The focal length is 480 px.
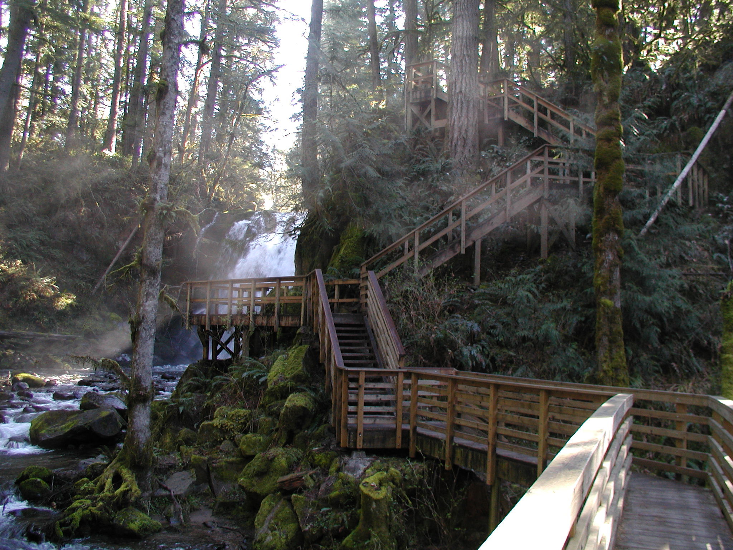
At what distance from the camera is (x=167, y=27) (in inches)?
375

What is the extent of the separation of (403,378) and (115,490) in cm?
520

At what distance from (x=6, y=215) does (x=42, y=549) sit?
1978 cm

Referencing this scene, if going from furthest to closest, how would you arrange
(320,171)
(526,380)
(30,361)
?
(30,361) → (320,171) → (526,380)

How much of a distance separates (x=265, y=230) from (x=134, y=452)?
15027mm

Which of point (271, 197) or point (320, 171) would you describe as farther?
point (271, 197)

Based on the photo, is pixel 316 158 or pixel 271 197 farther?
pixel 271 197

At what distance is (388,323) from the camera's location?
8.94 metres

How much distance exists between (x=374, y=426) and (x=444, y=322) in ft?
11.9

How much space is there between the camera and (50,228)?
2303 centimetres

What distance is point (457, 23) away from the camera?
52.0 ft

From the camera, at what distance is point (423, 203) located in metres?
14.2

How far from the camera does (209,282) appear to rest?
15102mm

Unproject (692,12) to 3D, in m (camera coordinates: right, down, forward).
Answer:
(11.10, -8.95, 16.20)

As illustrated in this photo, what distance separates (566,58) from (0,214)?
81.8 ft

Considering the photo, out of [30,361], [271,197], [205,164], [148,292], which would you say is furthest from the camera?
[271,197]

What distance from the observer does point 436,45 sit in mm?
29484

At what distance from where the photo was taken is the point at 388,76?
26.5m

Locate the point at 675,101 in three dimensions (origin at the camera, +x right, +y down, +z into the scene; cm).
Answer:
(951, -533, 1462)

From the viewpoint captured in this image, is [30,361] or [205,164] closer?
[30,361]

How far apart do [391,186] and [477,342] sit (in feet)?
20.7

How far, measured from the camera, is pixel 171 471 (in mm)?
9164

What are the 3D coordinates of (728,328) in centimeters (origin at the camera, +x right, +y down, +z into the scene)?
(474, 70, 622)
